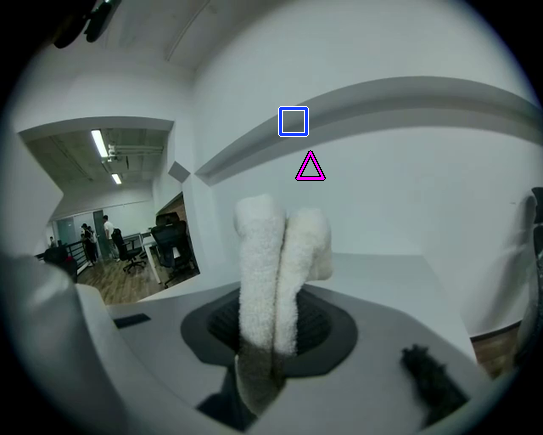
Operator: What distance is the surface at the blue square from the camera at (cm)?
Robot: Approximately 59.8 cm.
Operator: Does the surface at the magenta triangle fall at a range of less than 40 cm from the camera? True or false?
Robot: False.
